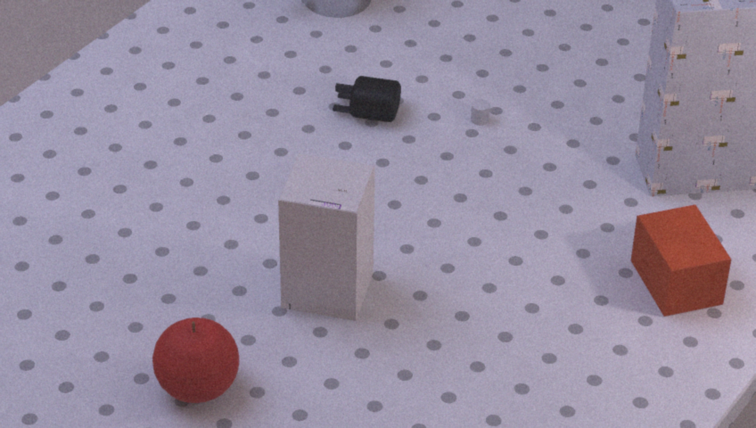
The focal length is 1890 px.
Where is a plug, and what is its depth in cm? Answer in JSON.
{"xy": [370, 98], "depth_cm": 184.9}
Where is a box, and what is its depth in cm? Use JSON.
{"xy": [326, 236], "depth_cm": 159.8}
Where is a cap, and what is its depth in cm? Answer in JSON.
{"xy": [480, 111], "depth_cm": 185.7}
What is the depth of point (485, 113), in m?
1.86
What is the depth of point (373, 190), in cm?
163.1
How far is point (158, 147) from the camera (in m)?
1.83
